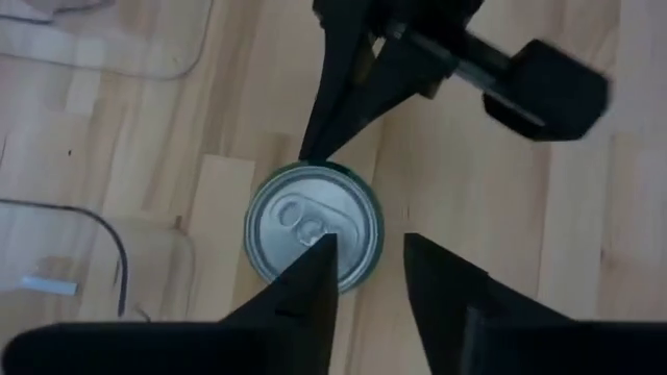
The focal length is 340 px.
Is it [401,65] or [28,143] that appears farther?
[28,143]

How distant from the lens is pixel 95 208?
262 millimetres

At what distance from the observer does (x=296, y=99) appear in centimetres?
27.2

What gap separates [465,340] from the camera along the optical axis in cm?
6.4

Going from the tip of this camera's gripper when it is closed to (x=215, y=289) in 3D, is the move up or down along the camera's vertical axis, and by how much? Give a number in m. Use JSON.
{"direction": "down", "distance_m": 0.056}

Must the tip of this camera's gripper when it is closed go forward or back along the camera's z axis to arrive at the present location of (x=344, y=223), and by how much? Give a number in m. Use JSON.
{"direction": "forward", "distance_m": 0.032}

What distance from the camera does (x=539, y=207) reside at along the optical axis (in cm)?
26.6

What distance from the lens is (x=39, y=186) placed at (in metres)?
0.263

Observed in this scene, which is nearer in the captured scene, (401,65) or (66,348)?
(66,348)

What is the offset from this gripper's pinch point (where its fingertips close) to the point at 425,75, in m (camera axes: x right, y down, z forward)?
(0.029, -0.069, 0.036)

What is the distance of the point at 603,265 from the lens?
26.2 cm

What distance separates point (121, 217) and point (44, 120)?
4.02 inches

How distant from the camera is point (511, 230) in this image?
0.264m

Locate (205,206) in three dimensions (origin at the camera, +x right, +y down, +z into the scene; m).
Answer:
(-0.102, 0.012, 0.263)

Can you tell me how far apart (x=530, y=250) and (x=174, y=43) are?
0.332 meters

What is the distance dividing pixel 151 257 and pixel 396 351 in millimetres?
201

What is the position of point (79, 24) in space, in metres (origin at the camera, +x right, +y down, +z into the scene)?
(-0.212, -0.138, 0.276)

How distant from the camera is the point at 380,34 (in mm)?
166

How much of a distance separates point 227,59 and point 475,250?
251mm

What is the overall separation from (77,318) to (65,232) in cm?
6.6

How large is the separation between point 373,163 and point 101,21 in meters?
0.254

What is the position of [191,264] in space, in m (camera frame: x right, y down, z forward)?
(-0.111, 0.056, 0.259)

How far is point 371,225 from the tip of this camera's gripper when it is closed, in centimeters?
3.4

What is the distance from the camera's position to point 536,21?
0.281 m

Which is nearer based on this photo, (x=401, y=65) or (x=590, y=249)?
(x=401, y=65)

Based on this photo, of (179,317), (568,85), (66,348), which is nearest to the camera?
(66,348)

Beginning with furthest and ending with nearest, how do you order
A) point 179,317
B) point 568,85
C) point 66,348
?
1. point 179,317
2. point 568,85
3. point 66,348
